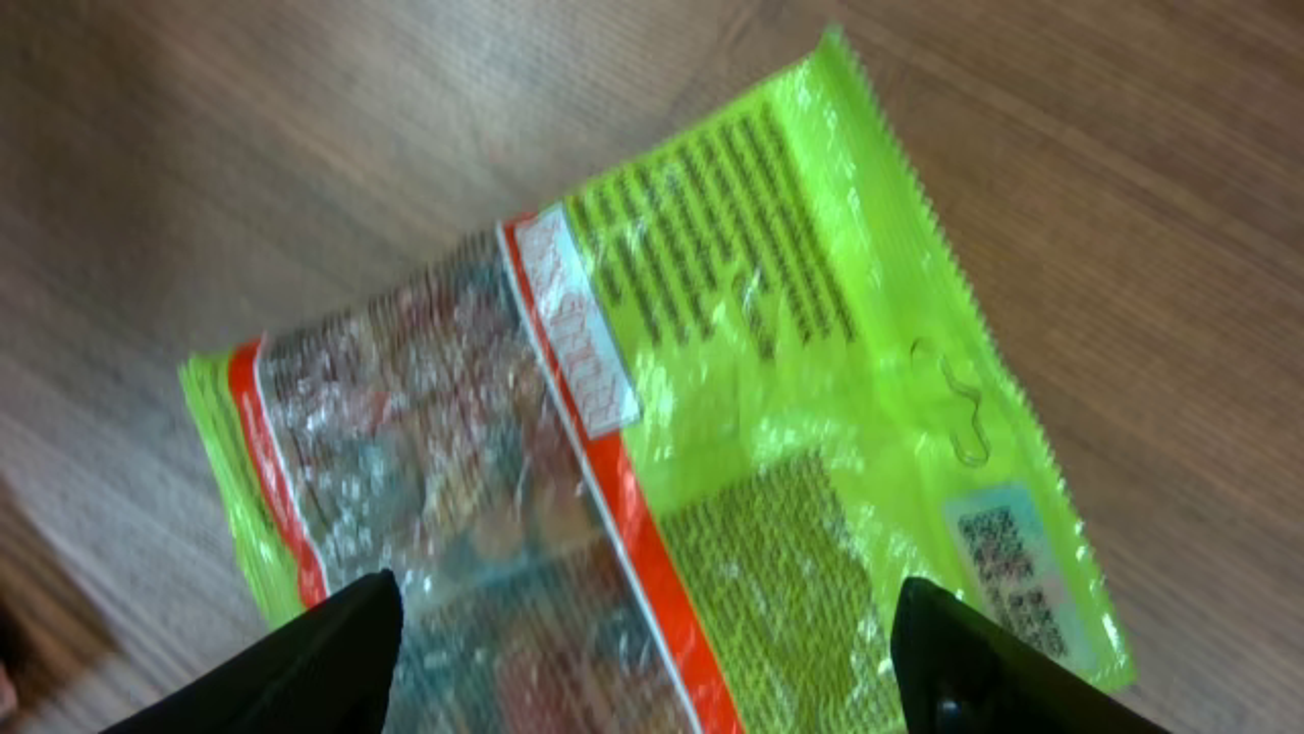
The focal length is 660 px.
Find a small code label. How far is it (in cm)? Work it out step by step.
Location: (999, 533)
Edge pixels: (983, 600), (1060, 569)
Size in pixels = sqrt((1060 - 983)^2 + (600 - 569)^2) = 83 px
Physical size ≈ 1.8 cm
Distance = focal length * physical size / size in pixels = 660 * 1.8 / 83 = 14.3 cm
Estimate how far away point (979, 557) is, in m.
0.145
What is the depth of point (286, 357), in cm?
16.4
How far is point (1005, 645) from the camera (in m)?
0.071
